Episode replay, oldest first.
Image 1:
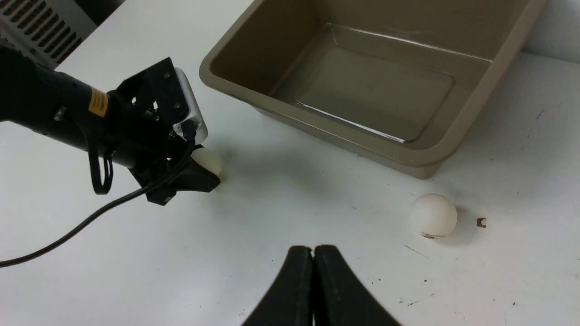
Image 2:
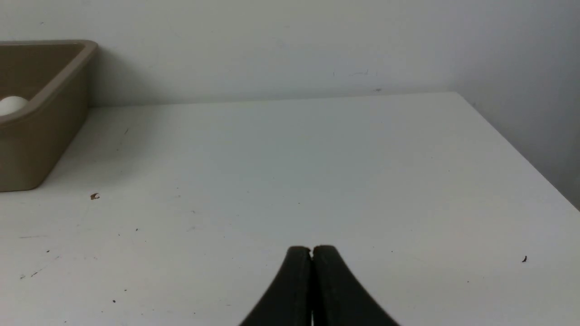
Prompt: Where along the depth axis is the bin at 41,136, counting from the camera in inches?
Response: 15.6

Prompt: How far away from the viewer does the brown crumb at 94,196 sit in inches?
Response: 15.9

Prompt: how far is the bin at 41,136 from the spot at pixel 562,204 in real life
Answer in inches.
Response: 19.8

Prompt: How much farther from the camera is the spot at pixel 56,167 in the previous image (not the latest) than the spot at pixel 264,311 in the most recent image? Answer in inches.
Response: 20.9

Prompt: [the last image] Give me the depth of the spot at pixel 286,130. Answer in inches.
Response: 20.3

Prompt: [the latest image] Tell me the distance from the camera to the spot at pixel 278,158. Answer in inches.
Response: 18.2

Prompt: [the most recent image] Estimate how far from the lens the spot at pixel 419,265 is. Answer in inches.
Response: 13.0

